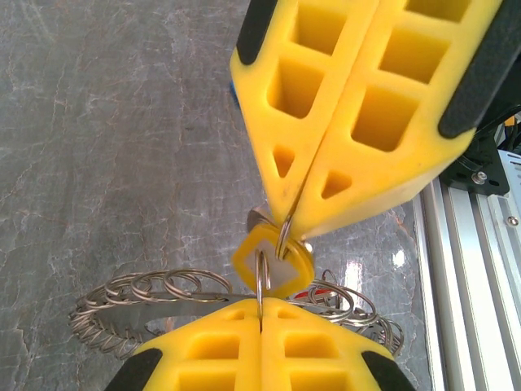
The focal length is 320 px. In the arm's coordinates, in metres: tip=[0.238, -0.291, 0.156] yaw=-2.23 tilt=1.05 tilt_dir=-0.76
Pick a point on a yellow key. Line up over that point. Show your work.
Yellow key: pixel (280, 269)
Spot straight below the gripper: (227, 367)
Offset right in the image: about 0.003 m
Offset up in the image: about 0.009 m
Image right, in the arm's axes = (cos(yaw), sin(yaw)) = (cos(-2.23), sin(-2.23)) = (-0.612, -0.790)
Image up, in the arm's axes = (-sin(yaw), cos(yaw)) = (0.790, -0.612)
Move = offset right * image right + offset up * image up = 0.003 * (-0.612, -0.790) + 0.009 * (0.790, -0.612) = (0.005, -0.008) m
New position = tip + move = (0.238, -0.291) + (0.005, -0.008) = (0.243, -0.299) m
Distance to move = sqrt(0.005^2 + (-0.008)^2) = 0.009 m
Already lined up (within 0.02 m)? 0.009 < 0.02, so yes
